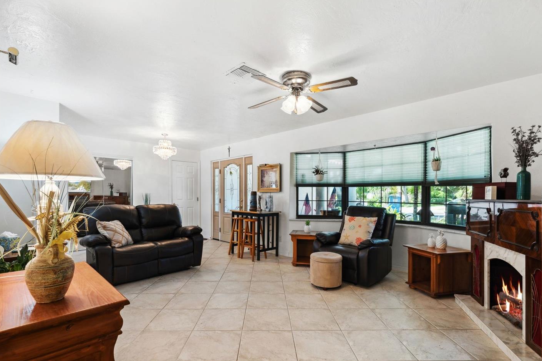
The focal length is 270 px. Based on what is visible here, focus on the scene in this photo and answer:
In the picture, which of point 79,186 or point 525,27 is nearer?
point 525,27

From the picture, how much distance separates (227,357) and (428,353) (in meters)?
1.56

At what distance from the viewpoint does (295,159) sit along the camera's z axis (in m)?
5.34

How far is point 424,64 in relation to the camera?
2518mm

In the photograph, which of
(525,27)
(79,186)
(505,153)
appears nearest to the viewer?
(525,27)

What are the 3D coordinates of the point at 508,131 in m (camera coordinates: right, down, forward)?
(2.54, -0.52, 2.89)

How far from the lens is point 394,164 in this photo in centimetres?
445

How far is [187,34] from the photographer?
80.4 inches

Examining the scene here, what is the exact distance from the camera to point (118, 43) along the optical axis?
2.16 m

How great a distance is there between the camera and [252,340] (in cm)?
225

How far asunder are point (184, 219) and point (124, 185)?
5.51ft

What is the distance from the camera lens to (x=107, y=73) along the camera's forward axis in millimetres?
2724

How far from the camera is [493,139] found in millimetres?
3008

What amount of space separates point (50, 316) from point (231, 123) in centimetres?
392

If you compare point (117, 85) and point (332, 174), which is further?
point (332, 174)

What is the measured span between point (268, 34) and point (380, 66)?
1.19 metres

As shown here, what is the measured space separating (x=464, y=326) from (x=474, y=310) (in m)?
0.28

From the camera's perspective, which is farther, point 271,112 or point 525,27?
point 271,112

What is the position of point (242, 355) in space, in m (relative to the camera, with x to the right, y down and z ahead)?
(-0.21, 1.34, 2.04)

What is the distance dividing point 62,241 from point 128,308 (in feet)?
6.81

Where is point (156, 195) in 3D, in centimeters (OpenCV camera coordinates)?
(-282, 37, 664)

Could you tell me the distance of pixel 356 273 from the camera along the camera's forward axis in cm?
354

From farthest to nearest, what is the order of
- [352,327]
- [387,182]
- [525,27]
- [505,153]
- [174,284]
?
[387,182] → [174,284] → [505,153] → [352,327] → [525,27]
